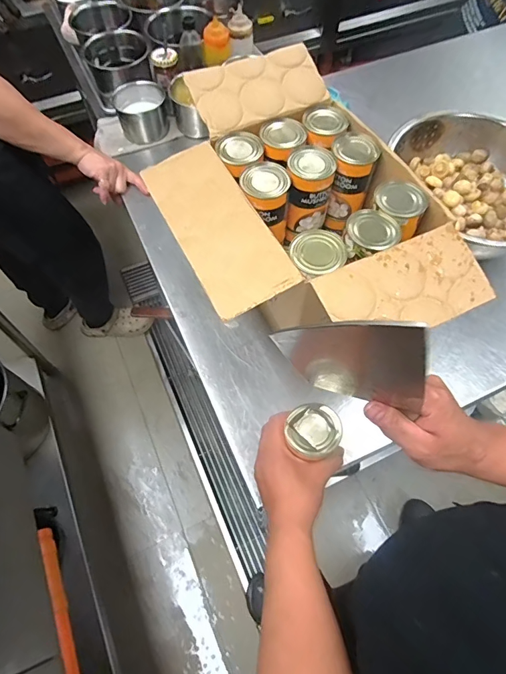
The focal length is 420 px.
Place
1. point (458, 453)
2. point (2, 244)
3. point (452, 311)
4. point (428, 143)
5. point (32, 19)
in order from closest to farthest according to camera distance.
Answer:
point (458, 453) < point (452, 311) < point (428, 143) < point (2, 244) < point (32, 19)

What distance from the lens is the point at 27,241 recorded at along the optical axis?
1.214 m

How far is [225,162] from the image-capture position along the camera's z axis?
61.7cm

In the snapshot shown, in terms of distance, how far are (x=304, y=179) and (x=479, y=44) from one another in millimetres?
958

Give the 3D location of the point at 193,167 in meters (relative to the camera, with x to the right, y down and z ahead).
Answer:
(-0.088, -0.248, 0.607)

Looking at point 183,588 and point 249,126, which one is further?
point 183,588

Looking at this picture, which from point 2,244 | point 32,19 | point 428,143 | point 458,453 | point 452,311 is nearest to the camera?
point 458,453

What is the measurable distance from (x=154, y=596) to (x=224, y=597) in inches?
8.14

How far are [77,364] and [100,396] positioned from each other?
16.4 centimetres

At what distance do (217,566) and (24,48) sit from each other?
6.166 ft

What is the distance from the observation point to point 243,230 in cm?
54.5

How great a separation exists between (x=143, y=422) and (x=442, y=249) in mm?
1223

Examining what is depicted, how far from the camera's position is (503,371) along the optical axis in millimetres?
693

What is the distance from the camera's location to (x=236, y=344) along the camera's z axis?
71.8 centimetres

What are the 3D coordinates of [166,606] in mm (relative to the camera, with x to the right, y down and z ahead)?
(-255, 792, 1220)

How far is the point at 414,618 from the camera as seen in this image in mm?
343

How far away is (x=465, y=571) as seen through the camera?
35.1 centimetres

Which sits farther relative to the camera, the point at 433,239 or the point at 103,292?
the point at 103,292

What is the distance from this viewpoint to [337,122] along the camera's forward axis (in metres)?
0.663

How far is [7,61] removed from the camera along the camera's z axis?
1.492 m

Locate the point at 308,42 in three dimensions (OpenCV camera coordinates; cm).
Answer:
(25.7, -135.4, 190.6)

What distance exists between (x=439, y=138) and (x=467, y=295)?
494mm

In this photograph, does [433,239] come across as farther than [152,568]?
No
